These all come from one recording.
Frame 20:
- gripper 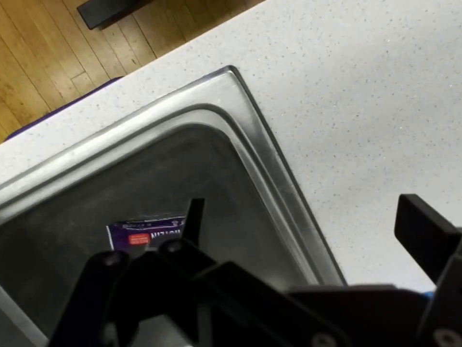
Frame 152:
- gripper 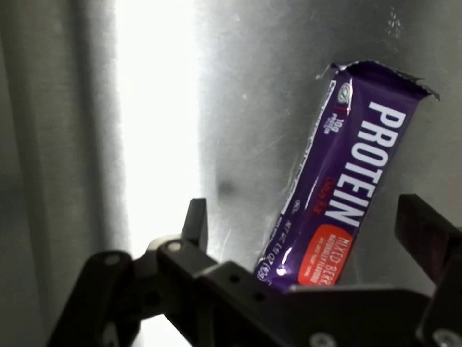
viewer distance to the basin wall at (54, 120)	7 inches.
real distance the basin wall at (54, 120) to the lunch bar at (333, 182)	5 inches.
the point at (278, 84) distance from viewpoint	7 inches.
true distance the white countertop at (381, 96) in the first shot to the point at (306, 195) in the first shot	6 inches.
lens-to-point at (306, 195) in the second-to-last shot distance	18 inches.
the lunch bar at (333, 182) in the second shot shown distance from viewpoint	6 inches.
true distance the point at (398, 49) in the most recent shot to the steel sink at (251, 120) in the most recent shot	3 inches.
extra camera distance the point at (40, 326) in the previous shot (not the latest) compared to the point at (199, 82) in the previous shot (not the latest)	4 inches.
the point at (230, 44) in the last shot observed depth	7 inches.
